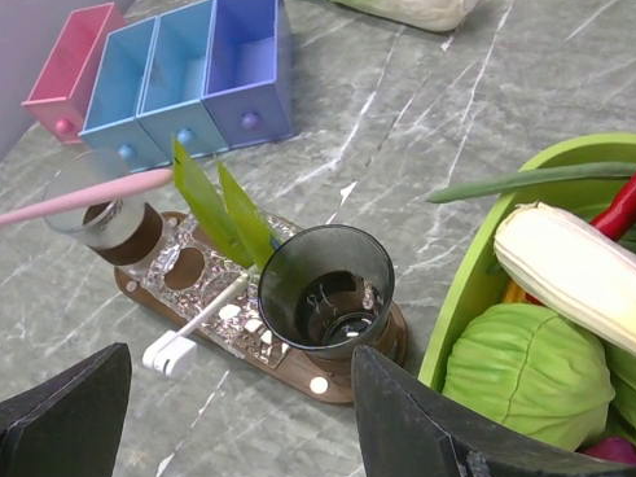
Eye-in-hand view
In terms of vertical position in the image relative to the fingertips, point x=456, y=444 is further down.
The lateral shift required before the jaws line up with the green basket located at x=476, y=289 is 15.1cm right.
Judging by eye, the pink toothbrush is 32.8cm from the camera.
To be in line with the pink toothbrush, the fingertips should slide 7.7cm left.
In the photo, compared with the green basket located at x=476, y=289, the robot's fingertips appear lower.
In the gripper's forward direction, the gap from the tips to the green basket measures 14.1cm.
